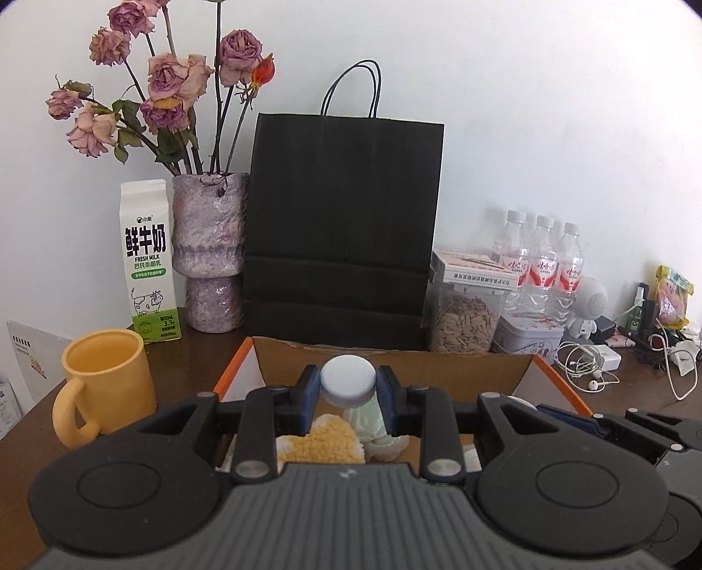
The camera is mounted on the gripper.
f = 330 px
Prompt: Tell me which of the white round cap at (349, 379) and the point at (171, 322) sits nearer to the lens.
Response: white round cap at (349, 379)

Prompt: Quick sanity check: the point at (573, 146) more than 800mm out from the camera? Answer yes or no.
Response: No.

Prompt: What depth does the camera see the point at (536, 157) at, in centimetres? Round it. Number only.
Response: 48

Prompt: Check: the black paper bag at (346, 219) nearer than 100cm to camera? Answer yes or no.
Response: Yes.

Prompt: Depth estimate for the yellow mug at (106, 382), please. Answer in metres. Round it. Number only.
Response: 0.22

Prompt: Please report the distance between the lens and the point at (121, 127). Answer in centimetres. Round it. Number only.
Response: 32

